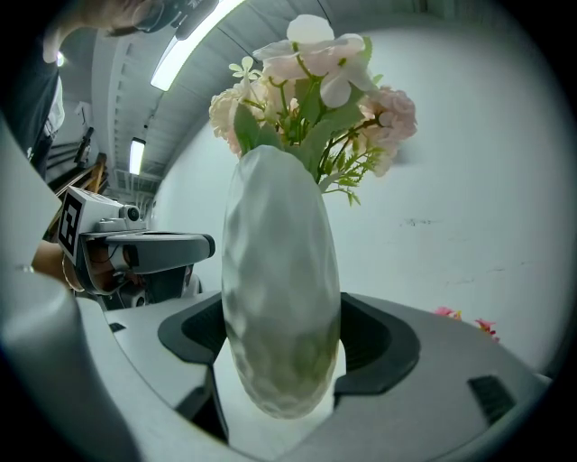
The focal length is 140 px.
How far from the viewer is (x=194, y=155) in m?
1.043

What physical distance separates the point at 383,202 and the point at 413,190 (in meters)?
0.076

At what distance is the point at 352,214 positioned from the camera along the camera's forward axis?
0.313 metres

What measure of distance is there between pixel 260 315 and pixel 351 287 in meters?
0.301

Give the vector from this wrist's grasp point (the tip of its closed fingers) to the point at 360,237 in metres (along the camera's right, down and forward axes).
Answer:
(0.174, -0.032, 0.191)

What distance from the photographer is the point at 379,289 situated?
0.855ft

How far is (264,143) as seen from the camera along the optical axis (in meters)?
0.083

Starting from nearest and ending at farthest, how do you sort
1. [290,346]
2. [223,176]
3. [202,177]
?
[290,346] < [223,176] < [202,177]

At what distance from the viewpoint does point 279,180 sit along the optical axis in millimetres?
73

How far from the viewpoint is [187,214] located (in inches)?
36.56

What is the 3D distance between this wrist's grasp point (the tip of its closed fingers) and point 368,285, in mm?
266

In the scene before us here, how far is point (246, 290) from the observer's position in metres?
0.068

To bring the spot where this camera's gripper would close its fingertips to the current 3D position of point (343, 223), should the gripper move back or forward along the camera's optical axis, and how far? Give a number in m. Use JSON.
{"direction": "forward", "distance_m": 0.216}

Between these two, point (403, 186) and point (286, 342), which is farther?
point (403, 186)

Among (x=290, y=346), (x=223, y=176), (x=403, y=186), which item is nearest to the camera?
(x=290, y=346)

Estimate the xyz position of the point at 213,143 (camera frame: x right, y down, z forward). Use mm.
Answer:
(-546, -621, 815)

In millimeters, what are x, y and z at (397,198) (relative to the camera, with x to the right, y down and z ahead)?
(245, -70, 257)

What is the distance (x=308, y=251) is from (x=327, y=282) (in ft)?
0.078

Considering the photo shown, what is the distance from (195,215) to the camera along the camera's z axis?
2.736ft

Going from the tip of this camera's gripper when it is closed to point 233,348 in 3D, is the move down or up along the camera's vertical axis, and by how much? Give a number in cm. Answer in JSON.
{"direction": "down", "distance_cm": 2.7}

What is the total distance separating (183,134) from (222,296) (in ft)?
9.482

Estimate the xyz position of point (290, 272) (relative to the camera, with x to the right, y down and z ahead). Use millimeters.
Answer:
(1, 22, 68)

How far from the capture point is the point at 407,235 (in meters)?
0.241

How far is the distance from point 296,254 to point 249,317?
4.4cm

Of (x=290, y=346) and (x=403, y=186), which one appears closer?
(x=290, y=346)

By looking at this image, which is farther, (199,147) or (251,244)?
(199,147)

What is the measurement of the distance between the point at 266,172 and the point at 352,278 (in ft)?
1.041
